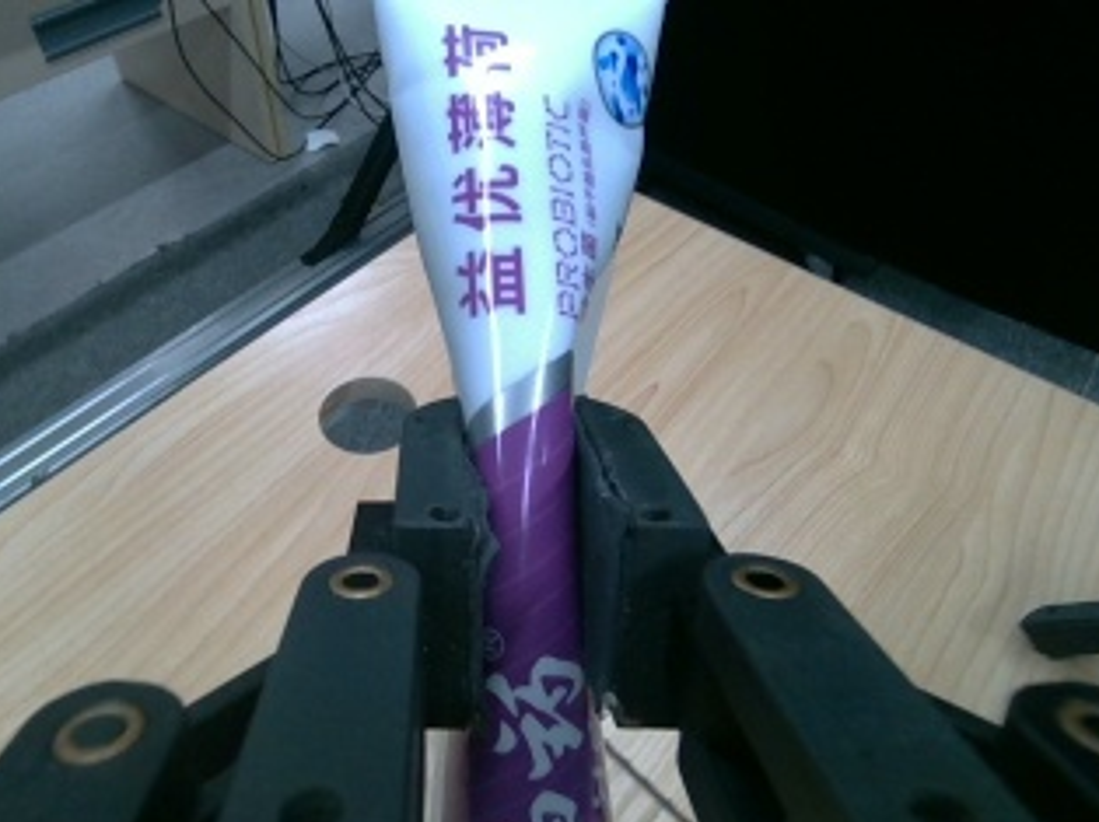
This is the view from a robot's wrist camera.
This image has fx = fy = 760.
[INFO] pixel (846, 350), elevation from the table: 0.0 inches.
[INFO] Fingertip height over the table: 7.9 inches.
